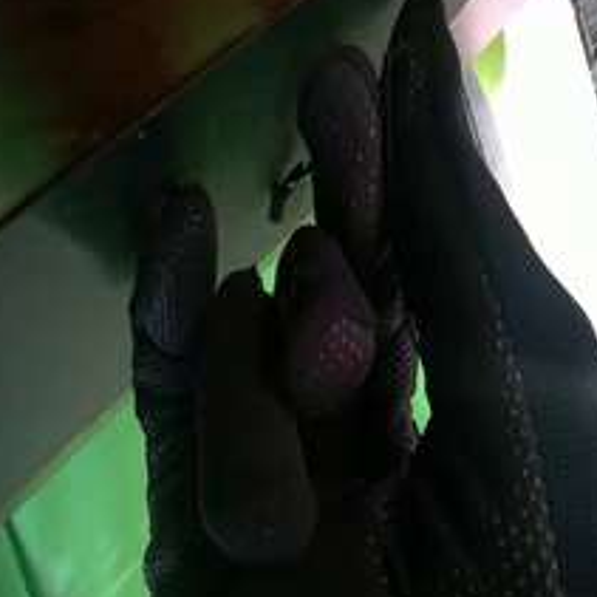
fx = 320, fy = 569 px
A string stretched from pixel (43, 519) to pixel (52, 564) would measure 95 millimeters.
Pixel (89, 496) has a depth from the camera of 1173 millimeters.
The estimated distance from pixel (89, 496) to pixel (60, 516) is 95 millimeters.
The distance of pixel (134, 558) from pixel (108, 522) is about 121 millimeters.
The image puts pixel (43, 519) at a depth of 1135 millimeters.
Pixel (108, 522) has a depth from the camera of 1178 millimeters.
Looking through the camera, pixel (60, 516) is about 1148 millimeters away.
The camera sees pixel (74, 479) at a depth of 1166 millimeters.
